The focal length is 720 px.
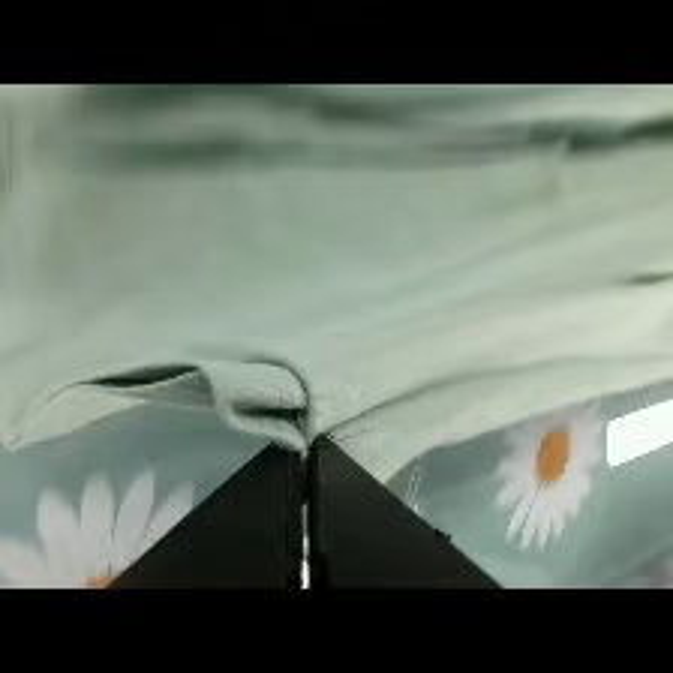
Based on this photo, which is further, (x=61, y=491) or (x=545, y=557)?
(x=545, y=557)

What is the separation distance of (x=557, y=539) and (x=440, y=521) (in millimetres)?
131

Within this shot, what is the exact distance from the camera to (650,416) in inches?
22.16

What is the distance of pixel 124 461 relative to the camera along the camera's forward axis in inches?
11.79

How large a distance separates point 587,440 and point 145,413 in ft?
1.122

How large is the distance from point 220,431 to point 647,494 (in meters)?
0.411

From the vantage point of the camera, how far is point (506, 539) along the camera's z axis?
0.472 metres

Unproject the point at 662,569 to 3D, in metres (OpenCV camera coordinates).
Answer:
(0.298, 0.189, 0.617)

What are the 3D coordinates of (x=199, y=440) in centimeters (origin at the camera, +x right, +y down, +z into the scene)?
(-5.0, 4.1, 31.9)

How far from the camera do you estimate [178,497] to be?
31.8 centimetres

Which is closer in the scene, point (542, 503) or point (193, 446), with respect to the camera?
point (193, 446)

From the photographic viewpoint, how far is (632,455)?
1.823 ft

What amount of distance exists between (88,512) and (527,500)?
0.989ft

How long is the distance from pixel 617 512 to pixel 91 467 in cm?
42.7

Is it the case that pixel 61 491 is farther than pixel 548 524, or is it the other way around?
pixel 548 524

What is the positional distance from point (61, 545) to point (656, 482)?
19.09 inches

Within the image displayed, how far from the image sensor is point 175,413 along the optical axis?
1.018 ft

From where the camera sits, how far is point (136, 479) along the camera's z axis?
11.97 inches

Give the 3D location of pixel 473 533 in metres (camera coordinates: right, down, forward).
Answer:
(0.100, 0.115, 0.449)

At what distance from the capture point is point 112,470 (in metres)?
0.297

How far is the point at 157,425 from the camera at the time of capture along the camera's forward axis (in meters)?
0.306
